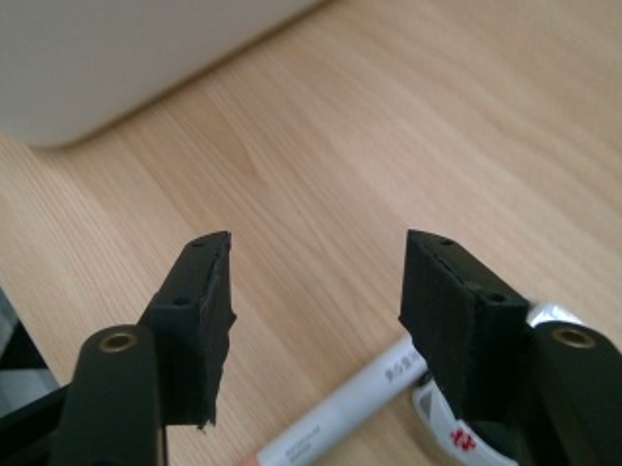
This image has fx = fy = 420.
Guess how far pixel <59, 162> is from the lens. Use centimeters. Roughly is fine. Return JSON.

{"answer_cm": 20}

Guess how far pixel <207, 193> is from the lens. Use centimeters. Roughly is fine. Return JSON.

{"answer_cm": 20}

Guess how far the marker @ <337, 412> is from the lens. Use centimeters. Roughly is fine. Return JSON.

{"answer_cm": 16}

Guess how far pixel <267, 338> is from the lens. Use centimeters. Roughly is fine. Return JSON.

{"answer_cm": 18}

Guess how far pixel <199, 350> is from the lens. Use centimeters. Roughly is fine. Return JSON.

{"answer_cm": 7}

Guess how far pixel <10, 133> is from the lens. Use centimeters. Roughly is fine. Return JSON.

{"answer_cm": 17}

